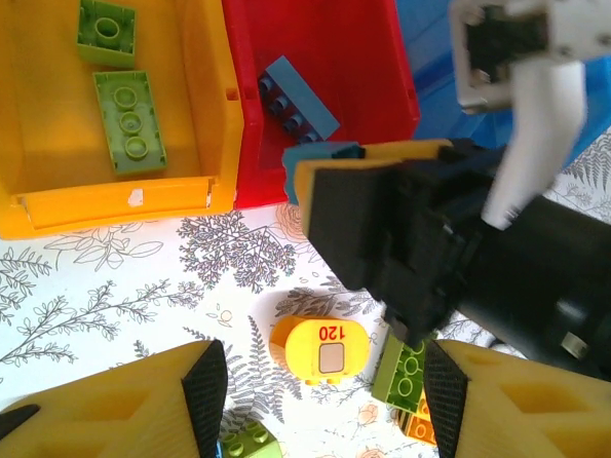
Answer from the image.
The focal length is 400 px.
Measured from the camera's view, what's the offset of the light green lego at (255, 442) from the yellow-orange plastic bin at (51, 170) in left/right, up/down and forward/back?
right by 118 millimeters, down by 165 millimeters, forward by 11 millimeters
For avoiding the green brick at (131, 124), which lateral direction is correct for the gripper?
right
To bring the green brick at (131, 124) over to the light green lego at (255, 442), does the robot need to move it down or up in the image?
down
